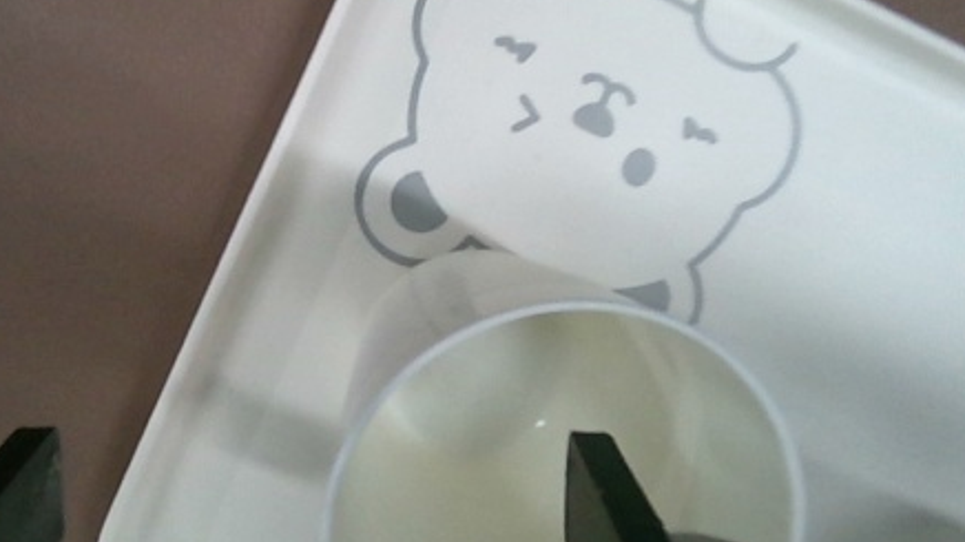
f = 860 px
| the tray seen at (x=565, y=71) horizontal side vs hand | Right. |
| fingertip distance (the cup seen at (x=496, y=355)) | 6.7 cm. |
| TCP approach offset of the tray | 5.3 cm. |
| in-hand camera vertical offset from the gripper's centerline to the tray | 7.8 cm up. |
